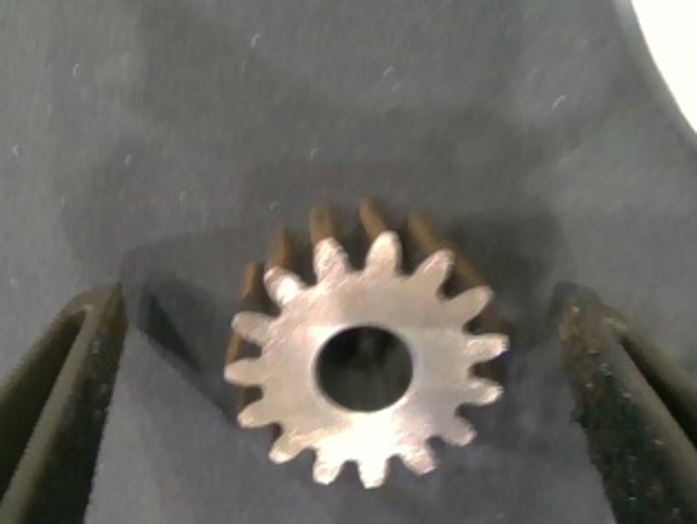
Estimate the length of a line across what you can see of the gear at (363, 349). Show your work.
Real size ≈ 3.6 cm
Edges: (330, 239), (395, 456)
Apparent size = √((395 - 330)² + (456 - 239)²) = 227 px
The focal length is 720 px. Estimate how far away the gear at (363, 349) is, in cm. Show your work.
Depth = focal length · real size / apparent size = 720 · 3.6 / 227 = 11.4 cm
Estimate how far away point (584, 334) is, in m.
0.111
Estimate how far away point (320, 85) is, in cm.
11.6
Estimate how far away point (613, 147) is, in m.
0.120
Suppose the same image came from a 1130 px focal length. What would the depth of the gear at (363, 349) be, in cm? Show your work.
Depth = focal length · real size / apparent size = 1130 · 3.6 / 227 = 17.9 cm
